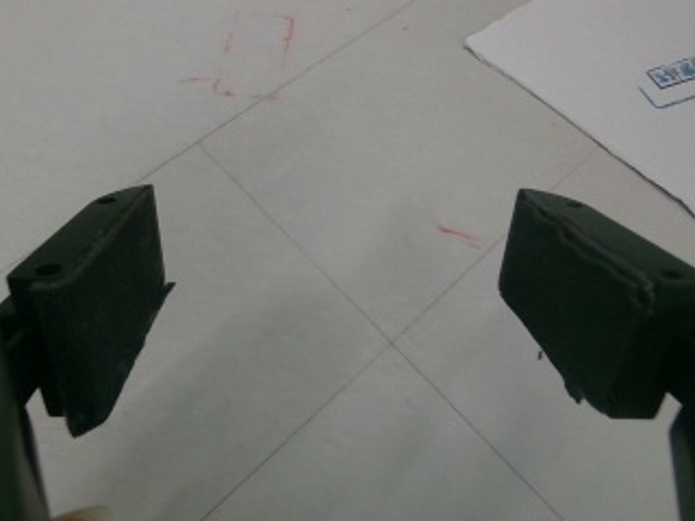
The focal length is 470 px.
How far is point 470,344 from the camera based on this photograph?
138 millimetres

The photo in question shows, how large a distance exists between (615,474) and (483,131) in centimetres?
11.0

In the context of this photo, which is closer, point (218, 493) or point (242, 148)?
point (218, 493)

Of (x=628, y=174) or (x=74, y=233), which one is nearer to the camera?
(x=74, y=233)

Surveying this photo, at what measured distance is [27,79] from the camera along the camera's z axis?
159mm

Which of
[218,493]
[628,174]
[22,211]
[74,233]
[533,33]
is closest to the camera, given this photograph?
[74,233]

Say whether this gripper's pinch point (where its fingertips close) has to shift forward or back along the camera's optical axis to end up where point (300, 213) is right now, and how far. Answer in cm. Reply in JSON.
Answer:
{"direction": "forward", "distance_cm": 4.1}

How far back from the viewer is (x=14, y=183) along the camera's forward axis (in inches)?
5.61

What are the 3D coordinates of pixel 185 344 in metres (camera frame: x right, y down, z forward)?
(-0.046, 0.024, 0.129)

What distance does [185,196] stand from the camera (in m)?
0.147

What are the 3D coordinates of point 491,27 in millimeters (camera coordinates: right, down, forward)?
(56, -91, 190)

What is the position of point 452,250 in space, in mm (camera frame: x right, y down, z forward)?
(32, -3, 149)

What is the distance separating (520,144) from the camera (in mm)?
168

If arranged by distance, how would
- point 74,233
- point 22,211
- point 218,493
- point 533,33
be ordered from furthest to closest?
point 533,33 → point 22,211 → point 218,493 → point 74,233

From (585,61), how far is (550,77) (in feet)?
0.055

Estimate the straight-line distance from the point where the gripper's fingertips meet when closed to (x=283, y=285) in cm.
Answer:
3.6

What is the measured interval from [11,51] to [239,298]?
13.3 cm

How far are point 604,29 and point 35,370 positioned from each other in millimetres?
222

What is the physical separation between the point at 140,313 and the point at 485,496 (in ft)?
0.313

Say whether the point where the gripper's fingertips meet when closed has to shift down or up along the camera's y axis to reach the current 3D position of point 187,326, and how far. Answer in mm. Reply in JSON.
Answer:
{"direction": "down", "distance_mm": 23}

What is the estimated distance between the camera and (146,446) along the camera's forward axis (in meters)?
0.117

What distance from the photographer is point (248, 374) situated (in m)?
0.127

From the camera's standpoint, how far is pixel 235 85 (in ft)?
0.549

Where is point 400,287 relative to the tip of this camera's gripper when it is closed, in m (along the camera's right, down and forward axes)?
(0.021, 0.013, 0.035)

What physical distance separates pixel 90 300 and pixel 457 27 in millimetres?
174

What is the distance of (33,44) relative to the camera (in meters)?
0.166

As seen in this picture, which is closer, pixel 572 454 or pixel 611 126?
pixel 572 454
